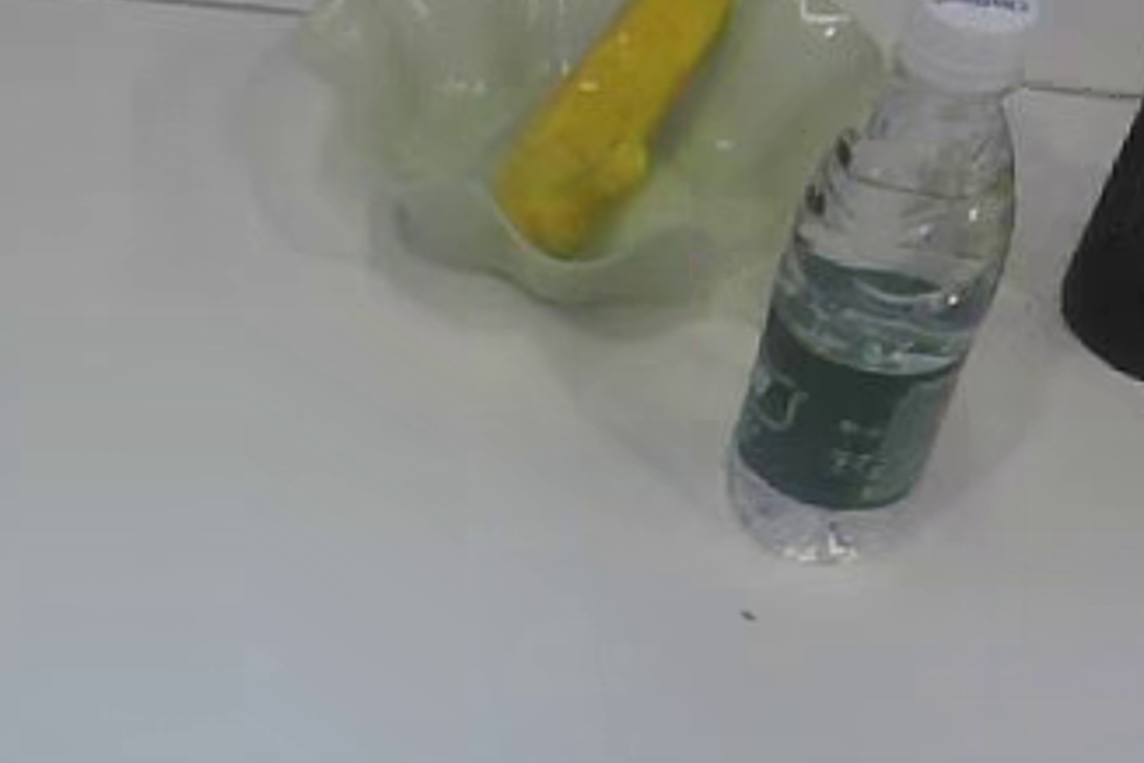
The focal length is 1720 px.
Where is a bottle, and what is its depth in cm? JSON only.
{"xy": [893, 264], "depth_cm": 45.9}
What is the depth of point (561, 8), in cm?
68.9
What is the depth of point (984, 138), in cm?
44.3
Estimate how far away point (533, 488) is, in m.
0.554
